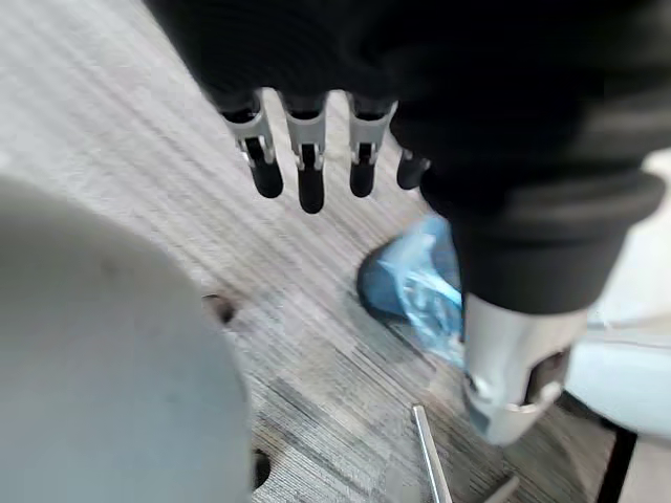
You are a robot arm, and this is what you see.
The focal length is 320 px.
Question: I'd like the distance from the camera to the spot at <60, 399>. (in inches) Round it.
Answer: 5 in

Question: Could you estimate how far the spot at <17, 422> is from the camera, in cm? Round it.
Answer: 11 cm

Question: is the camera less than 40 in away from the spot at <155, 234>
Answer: Yes

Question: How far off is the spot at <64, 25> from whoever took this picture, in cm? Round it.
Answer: 50 cm

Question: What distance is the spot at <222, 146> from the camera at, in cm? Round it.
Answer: 57 cm

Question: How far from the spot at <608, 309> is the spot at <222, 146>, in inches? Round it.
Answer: 27 in

